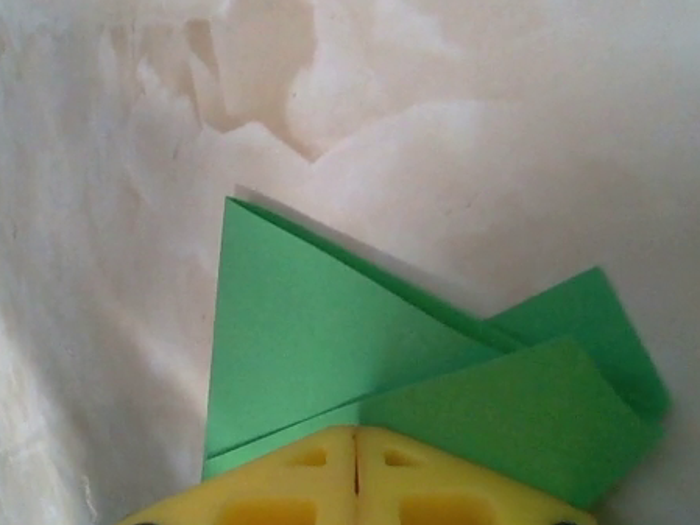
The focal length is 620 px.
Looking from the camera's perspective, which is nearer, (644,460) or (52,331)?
(644,460)

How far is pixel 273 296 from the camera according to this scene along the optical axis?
0.106m

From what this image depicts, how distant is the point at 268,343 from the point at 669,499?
6.5cm

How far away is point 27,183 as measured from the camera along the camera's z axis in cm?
20.4

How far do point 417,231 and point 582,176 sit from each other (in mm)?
25

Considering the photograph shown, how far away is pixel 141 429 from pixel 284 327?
81 mm

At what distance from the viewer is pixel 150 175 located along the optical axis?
14.0 centimetres

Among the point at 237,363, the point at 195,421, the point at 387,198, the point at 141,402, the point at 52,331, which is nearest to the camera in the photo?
the point at 387,198

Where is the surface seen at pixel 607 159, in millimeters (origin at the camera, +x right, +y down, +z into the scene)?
(27, -11, 65)

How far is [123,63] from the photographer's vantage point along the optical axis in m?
0.142

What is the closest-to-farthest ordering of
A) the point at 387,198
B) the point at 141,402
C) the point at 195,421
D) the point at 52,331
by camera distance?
the point at 387,198, the point at 195,421, the point at 141,402, the point at 52,331

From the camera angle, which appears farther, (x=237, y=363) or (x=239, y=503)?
(x=237, y=363)

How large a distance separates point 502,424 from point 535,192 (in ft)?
0.094

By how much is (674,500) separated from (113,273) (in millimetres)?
139

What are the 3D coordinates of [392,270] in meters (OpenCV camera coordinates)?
(0.006, 0.001, 0.090)

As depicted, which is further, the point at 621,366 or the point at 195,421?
the point at 195,421

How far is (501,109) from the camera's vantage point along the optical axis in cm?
7.3

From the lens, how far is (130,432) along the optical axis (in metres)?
0.169

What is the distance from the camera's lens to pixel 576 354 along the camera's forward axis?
69mm

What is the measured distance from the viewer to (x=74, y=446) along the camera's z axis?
205 millimetres

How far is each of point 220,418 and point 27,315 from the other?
138 millimetres

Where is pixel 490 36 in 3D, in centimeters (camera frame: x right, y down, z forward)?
(1.7, -2.7, 7.2)

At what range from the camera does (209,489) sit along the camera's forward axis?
73 millimetres
